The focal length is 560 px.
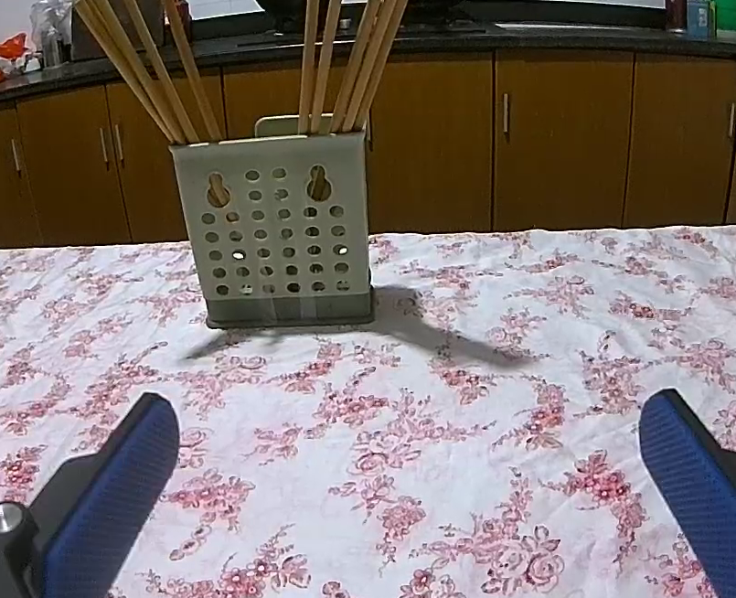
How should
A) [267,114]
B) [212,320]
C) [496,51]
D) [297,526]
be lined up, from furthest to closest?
[267,114], [496,51], [212,320], [297,526]

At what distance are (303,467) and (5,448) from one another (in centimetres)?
19.9

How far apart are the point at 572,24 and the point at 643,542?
6.703ft

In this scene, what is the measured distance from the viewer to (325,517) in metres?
0.26

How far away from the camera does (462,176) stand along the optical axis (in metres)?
1.56

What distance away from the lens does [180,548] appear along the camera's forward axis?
24.4cm

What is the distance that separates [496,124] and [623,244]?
106.6 centimetres

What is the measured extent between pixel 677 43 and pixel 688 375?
143.7 cm

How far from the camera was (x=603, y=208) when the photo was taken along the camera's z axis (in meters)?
1.58

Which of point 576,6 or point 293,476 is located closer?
point 293,476

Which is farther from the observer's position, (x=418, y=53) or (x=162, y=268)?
(x=418, y=53)

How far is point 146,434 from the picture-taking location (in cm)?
10.6

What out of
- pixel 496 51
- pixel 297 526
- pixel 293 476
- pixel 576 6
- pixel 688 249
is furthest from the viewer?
pixel 576 6

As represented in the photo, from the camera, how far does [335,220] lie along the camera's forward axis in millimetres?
381

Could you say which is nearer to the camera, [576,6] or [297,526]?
[297,526]

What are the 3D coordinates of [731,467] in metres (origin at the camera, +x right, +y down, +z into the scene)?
(0.063, 0.032, 0.081)

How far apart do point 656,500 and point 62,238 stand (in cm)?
192.0

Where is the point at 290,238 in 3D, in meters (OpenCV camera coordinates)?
(-0.054, -0.042, 0.387)

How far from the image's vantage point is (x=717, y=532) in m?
0.08

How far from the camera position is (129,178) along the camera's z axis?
1.60 metres

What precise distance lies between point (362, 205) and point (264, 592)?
250mm

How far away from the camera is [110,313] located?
1.470 ft

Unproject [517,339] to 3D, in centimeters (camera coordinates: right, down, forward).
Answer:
(10.5, 3.0, 38.9)
